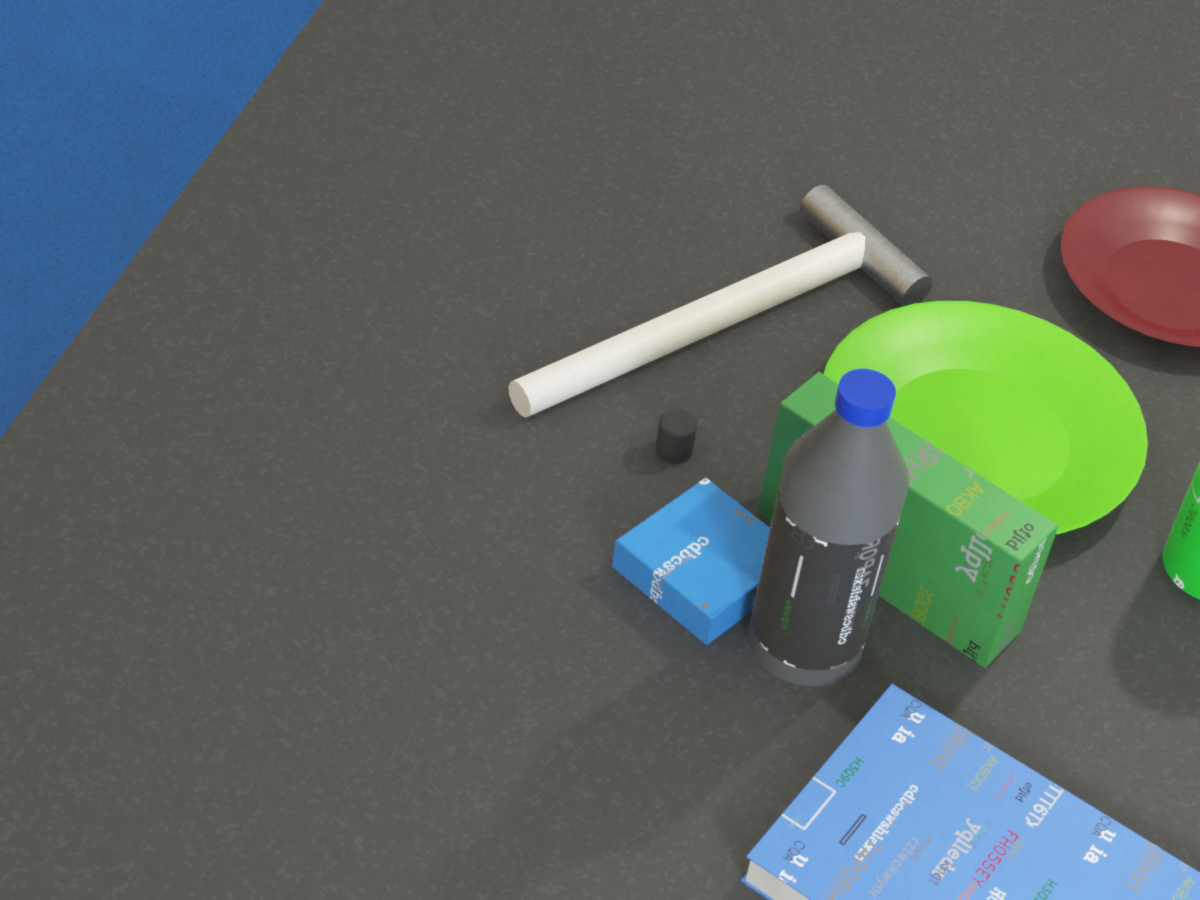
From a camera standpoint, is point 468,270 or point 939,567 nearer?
point 939,567

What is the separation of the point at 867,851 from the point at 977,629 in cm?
17.1

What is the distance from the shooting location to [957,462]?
1.254 meters

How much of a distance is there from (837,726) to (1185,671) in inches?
8.59

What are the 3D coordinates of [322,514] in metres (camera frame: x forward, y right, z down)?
(1.315, -0.167, 0.039)

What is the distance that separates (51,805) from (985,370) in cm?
66.2

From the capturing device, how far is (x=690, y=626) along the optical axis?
1.273 metres

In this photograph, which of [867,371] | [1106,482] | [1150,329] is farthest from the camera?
[1150,329]

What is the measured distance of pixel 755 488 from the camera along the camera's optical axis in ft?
4.461

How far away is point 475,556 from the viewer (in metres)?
1.303

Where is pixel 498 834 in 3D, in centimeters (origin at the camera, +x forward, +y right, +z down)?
(117.1, -5.4, 20.6)

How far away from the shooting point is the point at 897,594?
1295 millimetres

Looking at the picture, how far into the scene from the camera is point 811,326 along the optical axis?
1465mm

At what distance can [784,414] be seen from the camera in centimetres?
127.8

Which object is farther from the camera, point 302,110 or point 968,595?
point 302,110

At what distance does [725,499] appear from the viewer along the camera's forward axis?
1317mm

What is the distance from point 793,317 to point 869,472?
1.123ft
